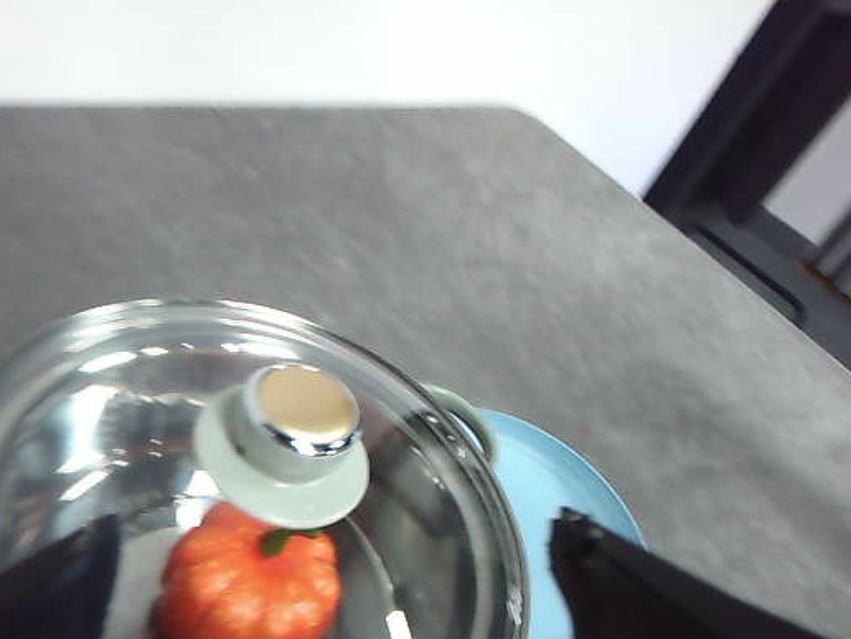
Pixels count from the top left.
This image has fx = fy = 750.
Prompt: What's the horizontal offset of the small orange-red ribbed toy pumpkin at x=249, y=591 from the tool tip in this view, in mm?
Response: left: 38 millimetres

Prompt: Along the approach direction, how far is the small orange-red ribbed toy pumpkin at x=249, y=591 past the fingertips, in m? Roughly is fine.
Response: about 0.16 metres

